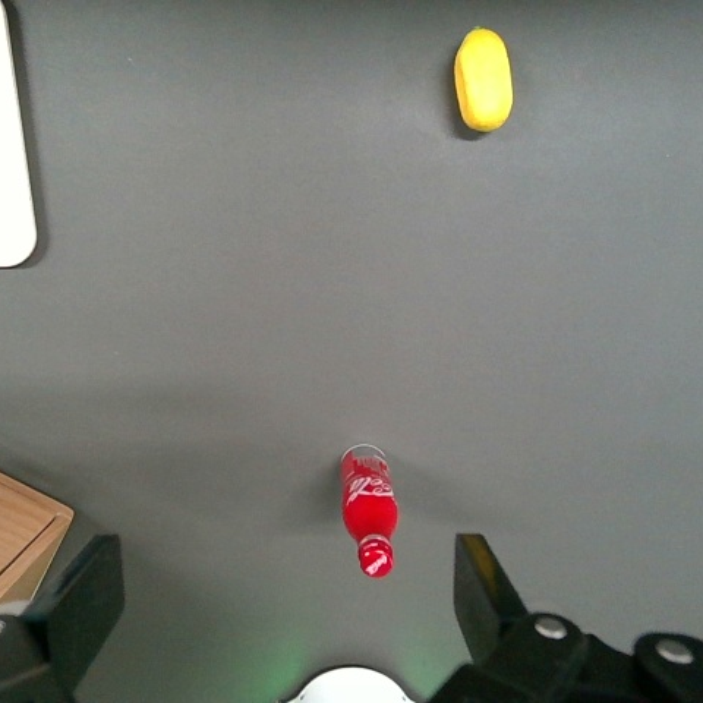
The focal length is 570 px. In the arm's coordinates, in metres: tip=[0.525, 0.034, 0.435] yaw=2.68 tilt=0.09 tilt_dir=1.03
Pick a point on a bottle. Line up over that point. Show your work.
Bottle: at (371, 511)
Going straight down, the gripper lands at: (312, 310)
Offset right in the image: about 0.051 m
Offset up in the image: about -0.160 m
Image right, in the arm's axes = (cos(yaw), sin(yaw)) = (cos(2.68), sin(2.68)) = (-0.895, 0.445)
Image up, in the arm's axes = (-sin(yaw), cos(yaw)) = (-0.445, -0.895)
Move = offset right * image right + offset up * image up = 0.051 * (-0.895, 0.445) + (-0.160) * (-0.445, -0.895) = (0.026, 0.166) m
New position = tip + move = (0.525, 0.034) + (0.026, 0.166) = (0.551, 0.200) m
Distance to move = sqrt(0.026^2 + 0.166^2) = 0.168 m
Lined up before the move (within 0.02 m)? 0.168 >= 0.02, so no
